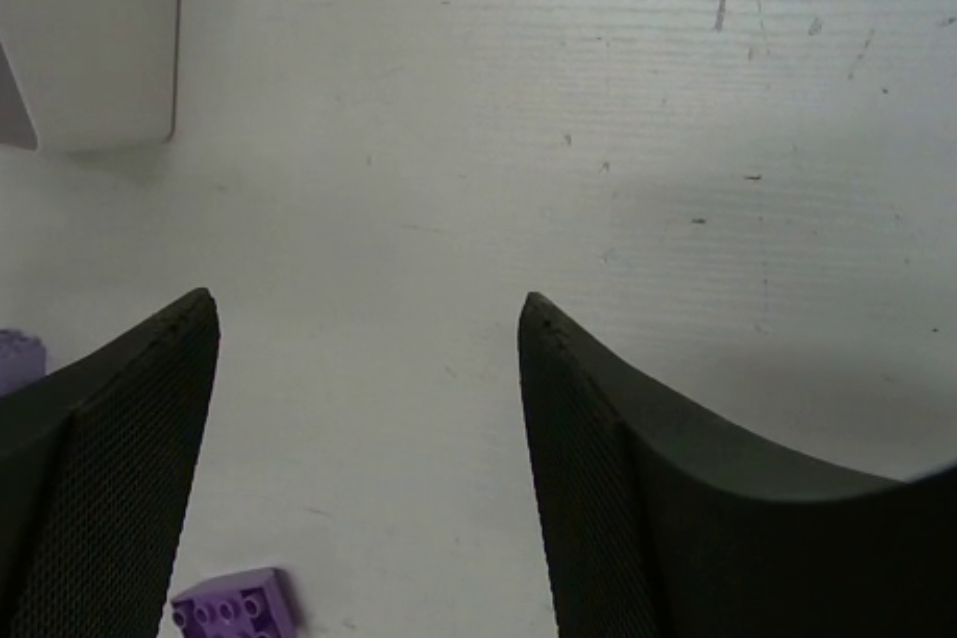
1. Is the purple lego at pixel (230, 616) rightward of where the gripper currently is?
no
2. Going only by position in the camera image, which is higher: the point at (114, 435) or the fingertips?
In the camera image, the fingertips appear higher than the point at (114, 435).
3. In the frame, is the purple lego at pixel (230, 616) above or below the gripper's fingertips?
In the frame, the purple lego at pixel (230, 616) is below the gripper's fingertips.
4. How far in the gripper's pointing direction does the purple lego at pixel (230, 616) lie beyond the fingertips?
In the pointing direction, the distance still to close between the jaws and the purple lego at pixel (230, 616) is 0.012 metres.
